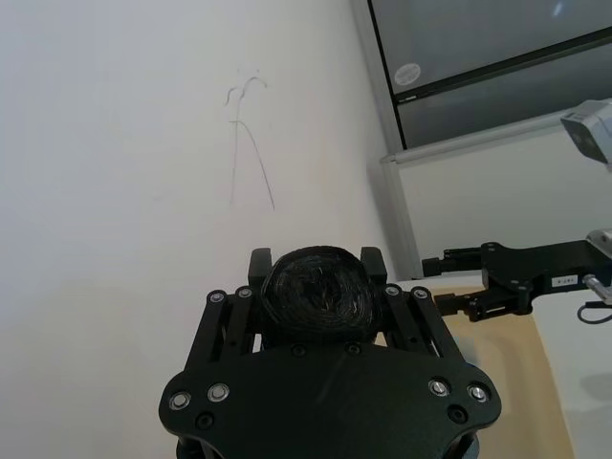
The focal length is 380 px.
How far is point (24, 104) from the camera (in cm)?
21.9
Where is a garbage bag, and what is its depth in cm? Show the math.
Location: (316, 299)
Edge pixels: (261, 298), (377, 291)
Span in the image = √((377 − 261)² + (298 − 291)²) = 116 px
True span ≈ 4.5 cm
Depth = focal length × true span ÷ span in the image = 380 × 4.5 ÷ 116 = 14.7 cm
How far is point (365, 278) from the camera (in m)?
0.15
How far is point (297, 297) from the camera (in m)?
0.14
